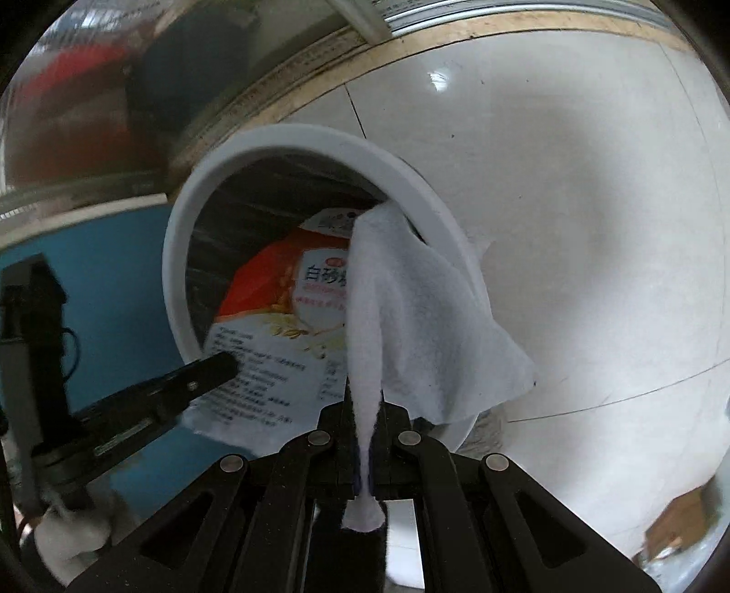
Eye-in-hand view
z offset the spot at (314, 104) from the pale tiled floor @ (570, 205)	3.2 in
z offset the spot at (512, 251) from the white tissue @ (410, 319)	7.3 in
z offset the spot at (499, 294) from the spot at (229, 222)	5.7 in
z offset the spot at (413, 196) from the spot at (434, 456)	1.2 in
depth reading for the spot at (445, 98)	10.1 in
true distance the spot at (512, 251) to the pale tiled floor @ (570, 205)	3.8 in
